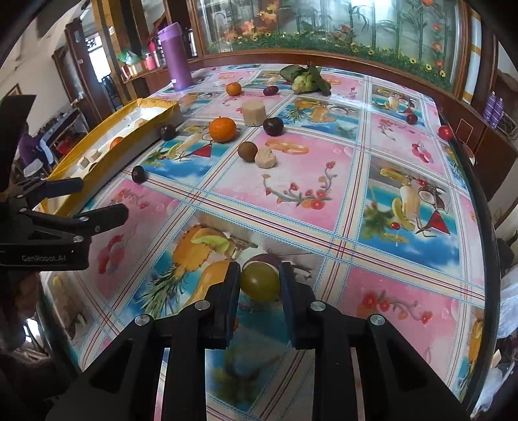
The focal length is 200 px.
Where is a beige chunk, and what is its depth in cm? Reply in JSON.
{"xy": [265, 158], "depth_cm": 19.8}
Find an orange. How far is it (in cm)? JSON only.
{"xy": [222, 127], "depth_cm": 22.4}
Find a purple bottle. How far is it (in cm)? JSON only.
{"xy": [177, 70], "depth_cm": 42.4}
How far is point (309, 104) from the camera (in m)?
0.301
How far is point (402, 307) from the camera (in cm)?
10.8
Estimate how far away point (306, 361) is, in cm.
9.9
